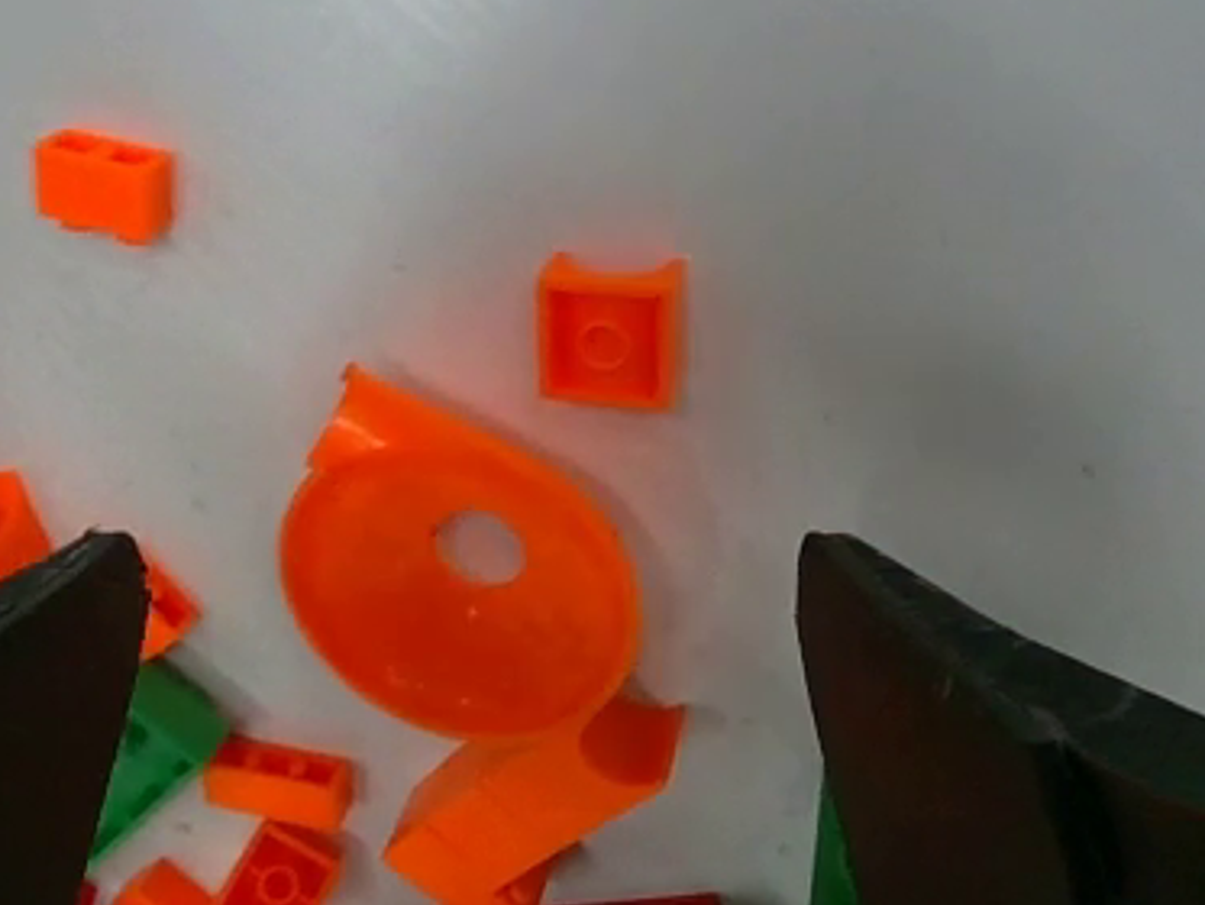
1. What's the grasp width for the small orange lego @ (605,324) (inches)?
0.7 inches.
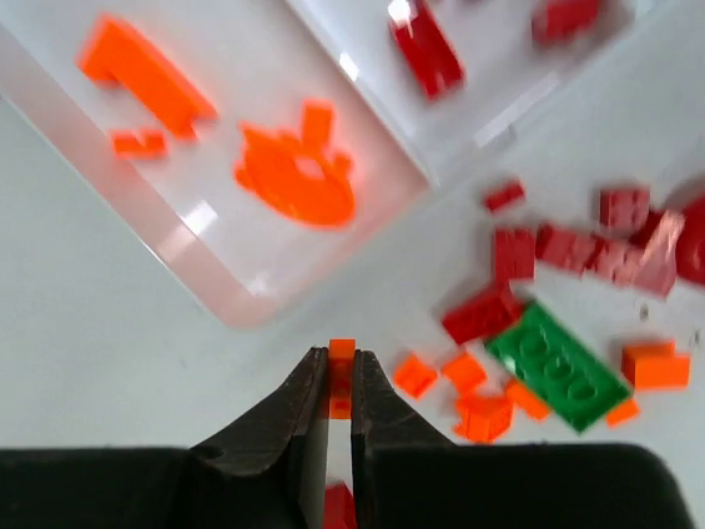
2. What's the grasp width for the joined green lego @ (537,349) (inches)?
1.2 inches.
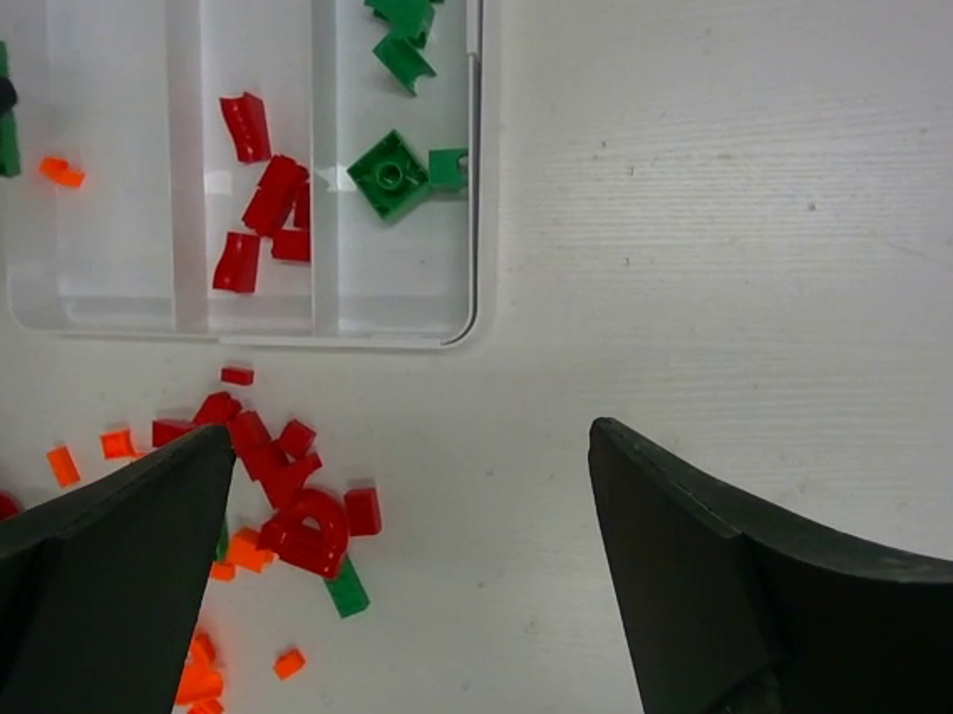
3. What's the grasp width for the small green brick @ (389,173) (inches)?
1.2 inches.
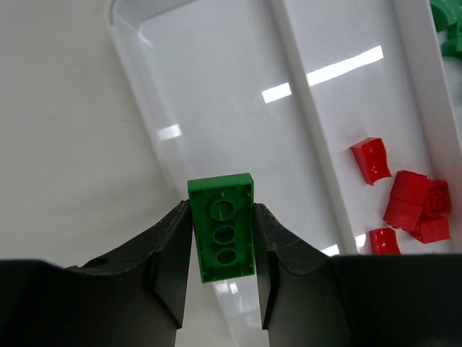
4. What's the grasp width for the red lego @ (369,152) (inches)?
0.8 inches.
